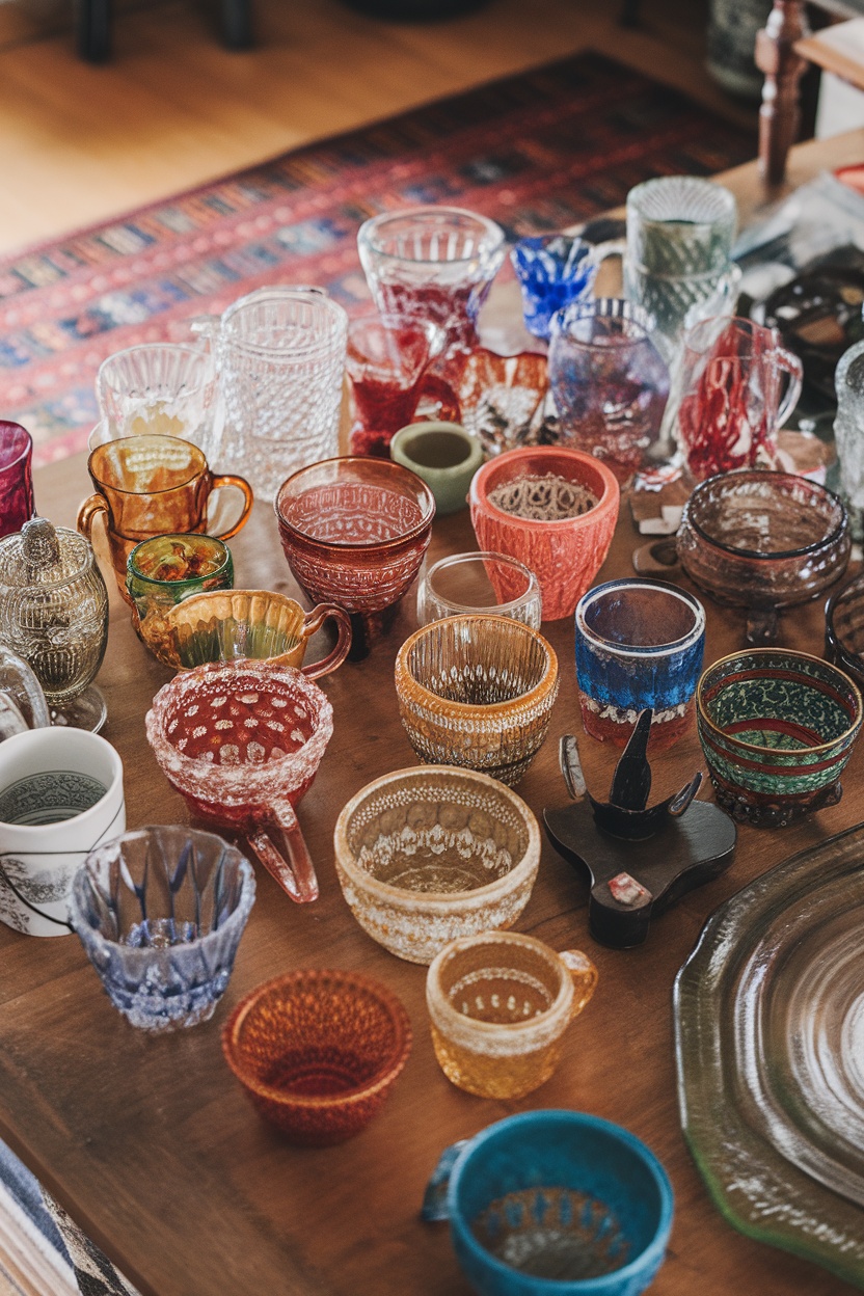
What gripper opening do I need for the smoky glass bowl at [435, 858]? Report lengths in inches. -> 3.9 in
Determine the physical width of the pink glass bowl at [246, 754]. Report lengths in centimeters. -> 8.9 cm
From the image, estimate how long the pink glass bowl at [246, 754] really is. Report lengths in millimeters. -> 131 mm
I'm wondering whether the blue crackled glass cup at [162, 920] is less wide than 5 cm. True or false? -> false
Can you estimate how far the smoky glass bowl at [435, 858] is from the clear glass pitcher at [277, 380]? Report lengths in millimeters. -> 368 mm
